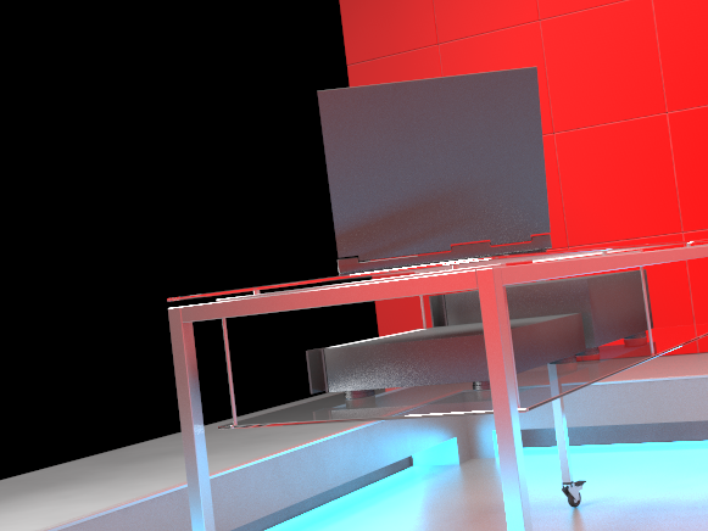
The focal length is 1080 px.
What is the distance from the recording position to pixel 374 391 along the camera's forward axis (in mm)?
1926

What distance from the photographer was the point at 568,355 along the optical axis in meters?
2.03

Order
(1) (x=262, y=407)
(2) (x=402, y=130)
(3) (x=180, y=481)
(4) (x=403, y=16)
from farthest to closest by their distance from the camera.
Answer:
1. (4) (x=403, y=16)
2. (1) (x=262, y=407)
3. (3) (x=180, y=481)
4. (2) (x=402, y=130)

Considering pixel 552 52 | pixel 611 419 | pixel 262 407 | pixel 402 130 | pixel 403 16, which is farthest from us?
pixel 403 16

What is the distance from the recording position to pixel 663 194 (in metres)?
4.40

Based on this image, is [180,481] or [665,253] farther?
[180,481]

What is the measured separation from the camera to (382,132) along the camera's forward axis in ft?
5.42

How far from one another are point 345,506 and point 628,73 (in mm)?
2204

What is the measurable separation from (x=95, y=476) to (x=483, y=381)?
1600mm

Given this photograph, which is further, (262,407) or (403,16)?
(403,16)

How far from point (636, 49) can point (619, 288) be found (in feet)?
7.79

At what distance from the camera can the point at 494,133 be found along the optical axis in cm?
165

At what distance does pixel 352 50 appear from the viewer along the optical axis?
514 centimetres

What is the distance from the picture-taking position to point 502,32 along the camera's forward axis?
4741 mm

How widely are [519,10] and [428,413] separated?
347cm

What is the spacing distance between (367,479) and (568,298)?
5.77 feet

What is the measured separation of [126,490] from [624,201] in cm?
259

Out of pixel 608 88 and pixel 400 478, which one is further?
pixel 608 88

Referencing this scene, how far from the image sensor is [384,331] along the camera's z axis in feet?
16.8

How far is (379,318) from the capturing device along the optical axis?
513 cm

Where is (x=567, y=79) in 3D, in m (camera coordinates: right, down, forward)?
(0.92, -0.80, 4.59)

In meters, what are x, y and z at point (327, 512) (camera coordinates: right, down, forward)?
(-0.08, 0.76, 3.39)

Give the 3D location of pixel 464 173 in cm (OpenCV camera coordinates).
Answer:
(17, -14, 167)
